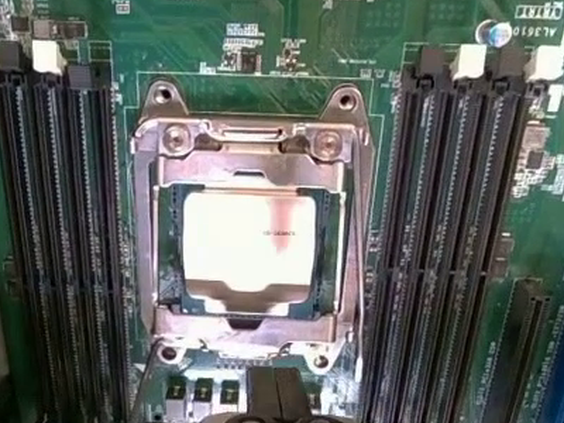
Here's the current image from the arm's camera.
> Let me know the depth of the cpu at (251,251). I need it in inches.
7.1 inches.
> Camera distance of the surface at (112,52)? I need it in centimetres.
16.7 centimetres.
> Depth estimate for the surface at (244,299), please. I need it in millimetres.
188 millimetres.
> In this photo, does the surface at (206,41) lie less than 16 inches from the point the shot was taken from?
Yes.
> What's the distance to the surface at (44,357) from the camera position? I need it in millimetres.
201 millimetres.
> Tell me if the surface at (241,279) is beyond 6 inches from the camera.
Yes.
